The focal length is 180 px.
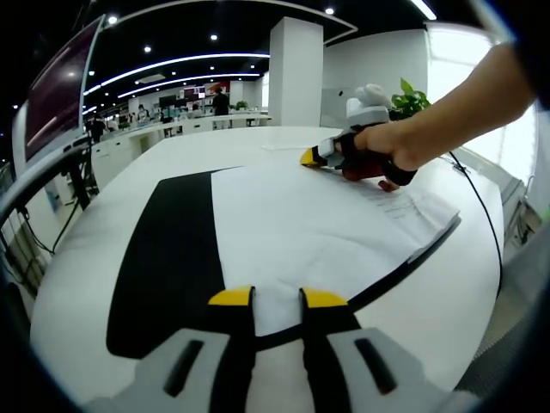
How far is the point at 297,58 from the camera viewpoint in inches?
83.83

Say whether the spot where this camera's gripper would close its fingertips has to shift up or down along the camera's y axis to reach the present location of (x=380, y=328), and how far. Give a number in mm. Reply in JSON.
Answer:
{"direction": "down", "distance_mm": 27}

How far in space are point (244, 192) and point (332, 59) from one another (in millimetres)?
4232

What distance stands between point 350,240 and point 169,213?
21.7 centimetres

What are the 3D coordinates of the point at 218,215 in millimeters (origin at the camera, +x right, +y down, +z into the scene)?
(-69, 11, 205)

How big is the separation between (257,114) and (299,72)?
0.99 m

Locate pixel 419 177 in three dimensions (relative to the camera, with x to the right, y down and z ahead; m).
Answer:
(0.387, -0.078, 0.374)

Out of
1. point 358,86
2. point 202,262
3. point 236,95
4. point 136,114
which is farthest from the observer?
point 236,95

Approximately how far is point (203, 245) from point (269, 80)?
132.24 inches

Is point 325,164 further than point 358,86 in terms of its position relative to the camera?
No

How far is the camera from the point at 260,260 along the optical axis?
148 millimetres

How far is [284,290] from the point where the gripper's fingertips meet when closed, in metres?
0.007

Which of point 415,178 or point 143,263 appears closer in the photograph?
point 143,263

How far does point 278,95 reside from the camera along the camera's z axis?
2.48 metres

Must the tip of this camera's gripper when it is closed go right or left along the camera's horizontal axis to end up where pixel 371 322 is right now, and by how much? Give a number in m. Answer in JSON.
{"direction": "right", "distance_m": 0.064}

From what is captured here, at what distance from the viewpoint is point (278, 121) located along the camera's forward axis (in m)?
2.70

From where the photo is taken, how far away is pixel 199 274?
13.4cm

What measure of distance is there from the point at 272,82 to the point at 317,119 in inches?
40.01

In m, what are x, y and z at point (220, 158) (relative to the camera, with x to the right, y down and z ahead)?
(-0.137, -0.115, 0.413)

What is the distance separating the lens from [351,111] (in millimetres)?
230

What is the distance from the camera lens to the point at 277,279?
131 mm

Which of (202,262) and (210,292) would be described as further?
(202,262)

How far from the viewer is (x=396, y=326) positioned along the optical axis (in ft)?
0.29

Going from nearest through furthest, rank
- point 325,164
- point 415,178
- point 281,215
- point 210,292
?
1. point 210,292
2. point 281,215
3. point 325,164
4. point 415,178

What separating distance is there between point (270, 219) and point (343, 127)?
3.42 meters

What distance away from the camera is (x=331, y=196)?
0.24 m

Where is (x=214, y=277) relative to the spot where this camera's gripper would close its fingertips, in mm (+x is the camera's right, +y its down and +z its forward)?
(-54, -1, 17)
